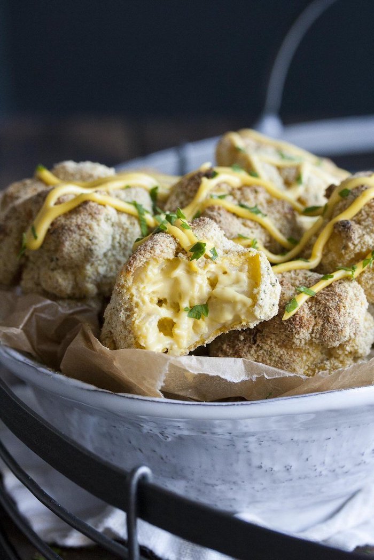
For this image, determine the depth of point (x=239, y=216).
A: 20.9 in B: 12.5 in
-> B
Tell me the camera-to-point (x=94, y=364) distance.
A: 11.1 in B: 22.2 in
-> A
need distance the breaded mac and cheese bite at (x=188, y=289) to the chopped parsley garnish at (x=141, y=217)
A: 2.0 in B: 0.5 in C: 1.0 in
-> A
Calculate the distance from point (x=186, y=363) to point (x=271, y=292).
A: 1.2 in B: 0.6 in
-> A
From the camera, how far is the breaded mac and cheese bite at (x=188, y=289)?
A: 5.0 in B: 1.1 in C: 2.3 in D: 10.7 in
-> D
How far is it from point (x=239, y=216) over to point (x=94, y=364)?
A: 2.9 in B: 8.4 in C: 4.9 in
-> A
